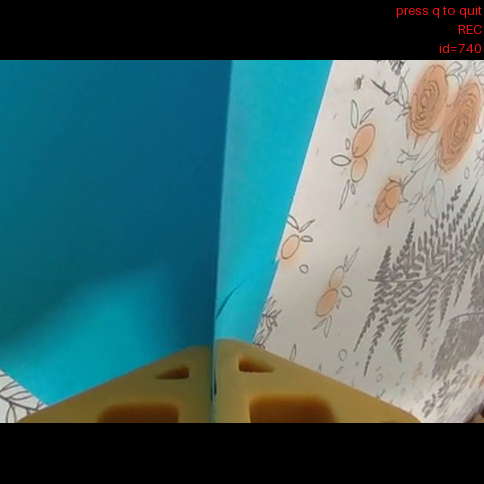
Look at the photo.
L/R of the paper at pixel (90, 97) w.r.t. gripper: left
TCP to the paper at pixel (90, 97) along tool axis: 1.3cm
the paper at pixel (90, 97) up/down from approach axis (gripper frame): 4.7cm up
